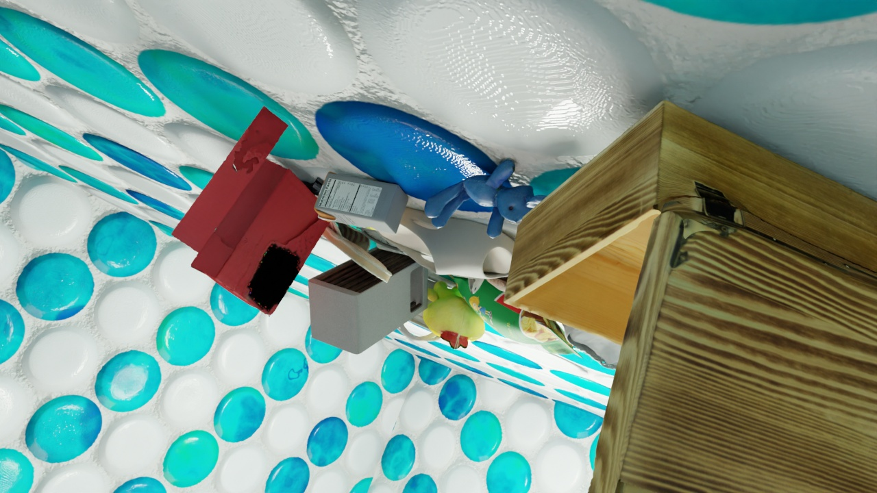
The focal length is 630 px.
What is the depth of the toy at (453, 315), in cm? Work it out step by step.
Opposite edges: (433, 284), (478, 339)
Physical size ≈ 14.9 cm
Size in the image = sqrt((478 - 433)^2 + (339 - 284)^2) = 71 px
Distance from the camera = focal length * physical size / size in the image = 630 * 14.9 / 71 = 132.2 cm
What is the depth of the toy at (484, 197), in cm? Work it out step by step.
Opposite edges: (424, 211), (544, 196)
Physical size ≈ 14.1 cm
Size in the image = sqrt((544 - 424)^2 + (211 - 196)^2) = 121 px
Distance from the camera = focal length * physical size / size in the image = 630 * 14.1 / 121 = 73.4 cm
